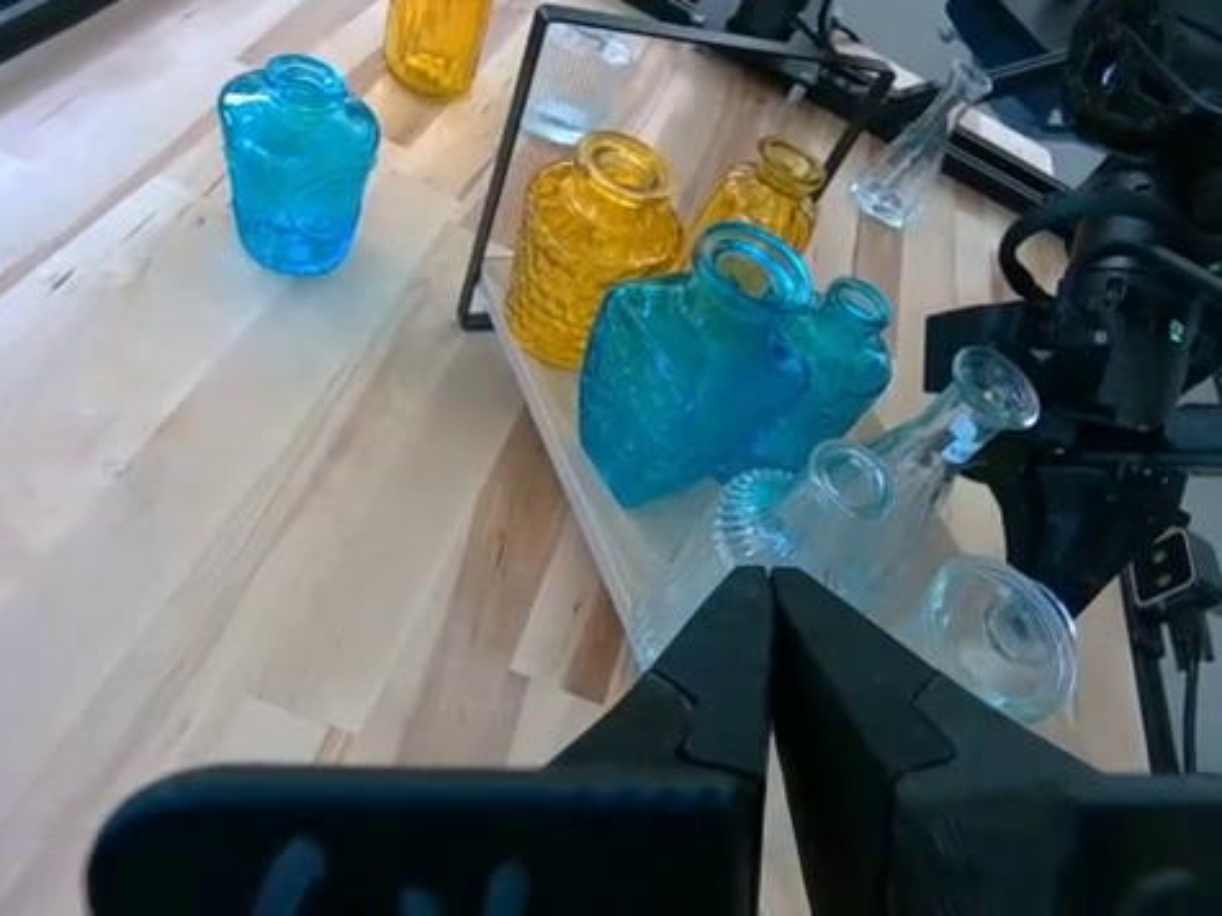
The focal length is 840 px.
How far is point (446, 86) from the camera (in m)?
0.558
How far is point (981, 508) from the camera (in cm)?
54.7
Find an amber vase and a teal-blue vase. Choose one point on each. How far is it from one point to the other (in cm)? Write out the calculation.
Amber vase: pixel (600, 235), depth: about 35.3 cm
Teal-blue vase: pixel (297, 127), depth: about 37.4 cm
Gap in the image plane: about 15.1 cm
Depth gap = 37.4 - 35.3 = 2.1 cm
Distance = sqrt(gap in the image plane^2 + depth gap^2) = sqrt(15.1^2 + 2.1^2) = 15.2 cm
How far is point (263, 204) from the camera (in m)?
0.395
